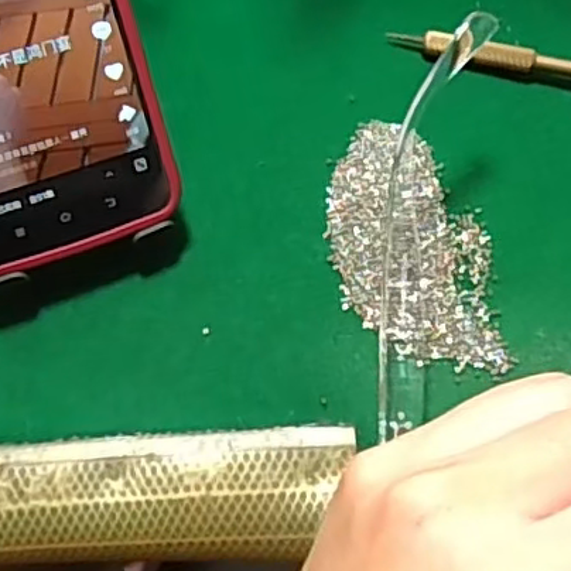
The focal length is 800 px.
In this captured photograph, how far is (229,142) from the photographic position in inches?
11.90

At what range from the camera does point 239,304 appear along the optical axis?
0.927 feet

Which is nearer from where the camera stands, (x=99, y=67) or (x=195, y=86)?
(x=99, y=67)

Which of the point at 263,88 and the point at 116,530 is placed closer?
the point at 116,530

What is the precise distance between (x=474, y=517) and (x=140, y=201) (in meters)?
0.155

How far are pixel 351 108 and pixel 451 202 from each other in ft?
0.174

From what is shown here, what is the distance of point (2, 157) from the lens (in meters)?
0.250

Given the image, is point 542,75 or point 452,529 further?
point 542,75

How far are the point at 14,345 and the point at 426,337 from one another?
0.142 m

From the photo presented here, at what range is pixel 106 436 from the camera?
26.6 cm

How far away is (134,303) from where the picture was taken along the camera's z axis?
0.925 ft

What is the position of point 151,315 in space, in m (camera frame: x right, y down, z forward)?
(-0.047, 0.010, 0.281)

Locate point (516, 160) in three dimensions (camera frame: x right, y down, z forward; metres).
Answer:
(0.087, -0.048, 0.304)

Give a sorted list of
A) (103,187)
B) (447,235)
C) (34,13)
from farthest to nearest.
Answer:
1. (447,235)
2. (103,187)
3. (34,13)

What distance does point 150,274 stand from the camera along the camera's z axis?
0.286 m

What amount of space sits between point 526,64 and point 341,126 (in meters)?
0.075

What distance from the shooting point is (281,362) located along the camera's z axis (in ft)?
0.907

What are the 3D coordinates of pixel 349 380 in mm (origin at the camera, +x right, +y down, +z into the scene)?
(21, 31, 276)

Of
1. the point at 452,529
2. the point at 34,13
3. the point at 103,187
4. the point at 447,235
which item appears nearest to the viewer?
the point at 452,529

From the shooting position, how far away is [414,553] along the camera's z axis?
0.156 metres

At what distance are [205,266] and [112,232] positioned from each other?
3.7cm

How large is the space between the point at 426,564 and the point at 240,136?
0.189 m

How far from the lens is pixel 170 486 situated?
26.1 centimetres
